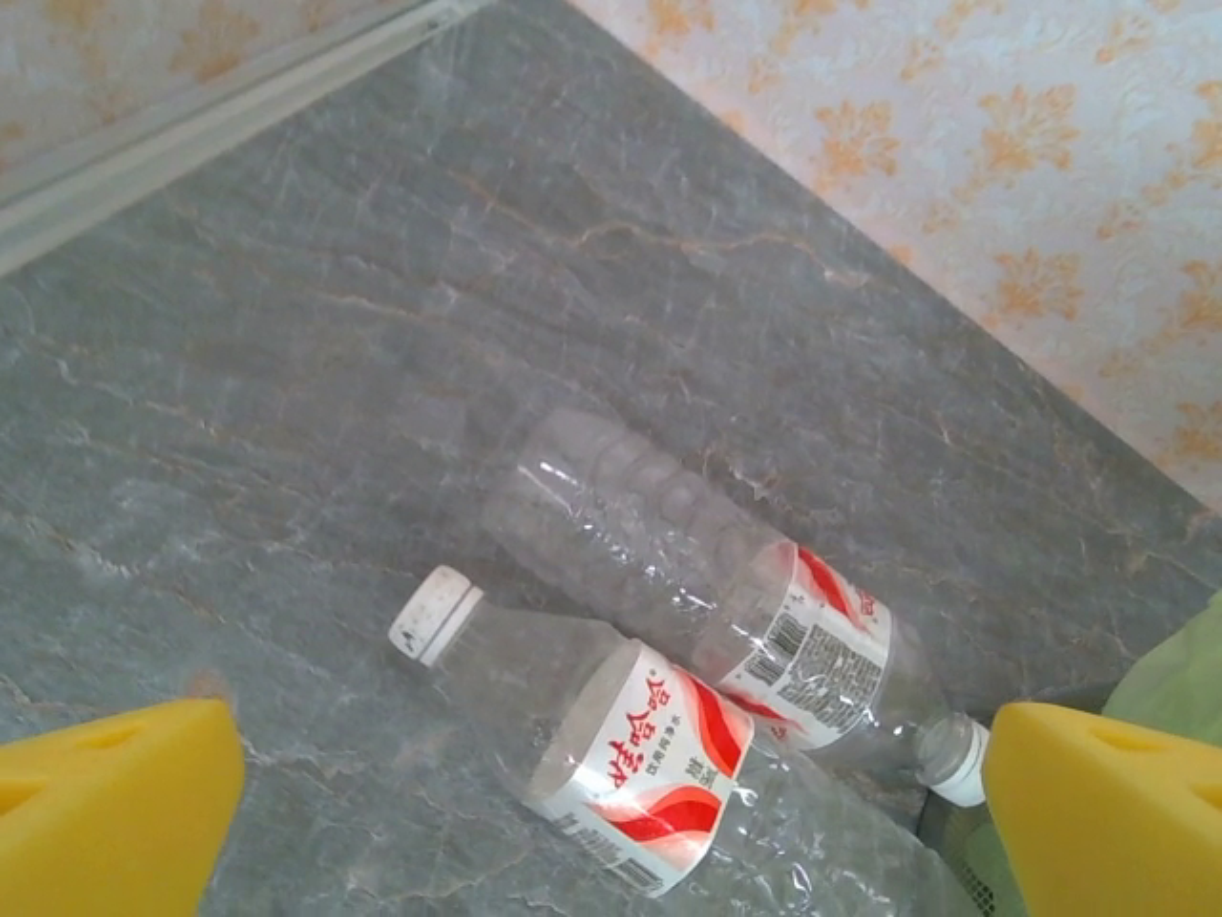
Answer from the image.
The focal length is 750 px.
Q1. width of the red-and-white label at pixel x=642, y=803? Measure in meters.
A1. approximately 0.047 meters

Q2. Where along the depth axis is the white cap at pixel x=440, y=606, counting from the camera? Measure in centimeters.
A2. approximately 24.4 centimeters

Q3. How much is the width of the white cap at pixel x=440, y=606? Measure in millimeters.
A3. approximately 19 millimeters

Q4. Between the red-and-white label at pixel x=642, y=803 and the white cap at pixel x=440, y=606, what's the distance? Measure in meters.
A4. approximately 0.088 meters

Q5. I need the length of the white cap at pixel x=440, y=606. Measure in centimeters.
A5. approximately 3.1 centimeters

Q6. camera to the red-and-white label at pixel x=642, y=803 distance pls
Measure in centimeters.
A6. approximately 22.8 centimeters

